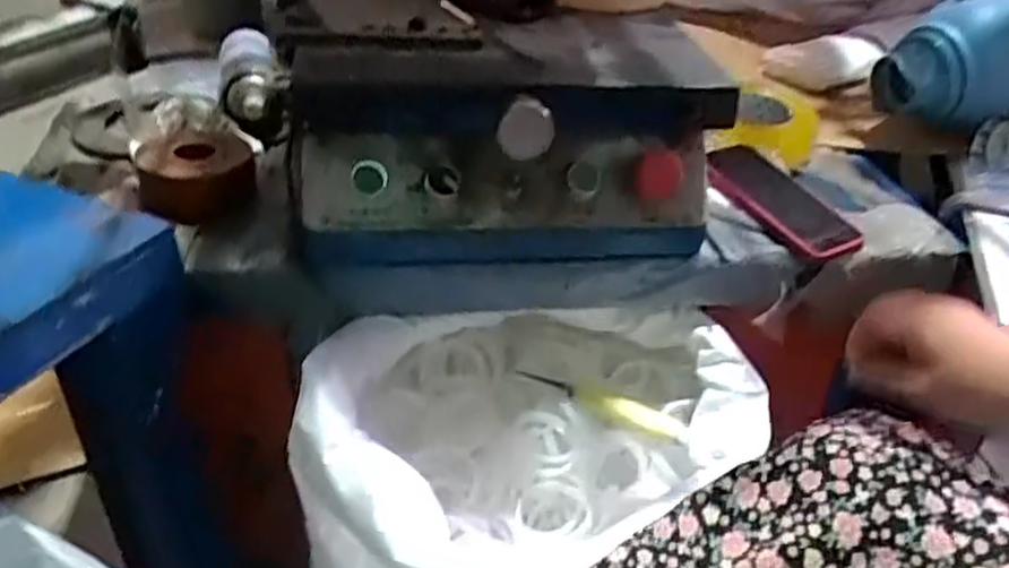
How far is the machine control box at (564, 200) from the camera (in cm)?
67.7
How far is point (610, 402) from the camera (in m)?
0.73
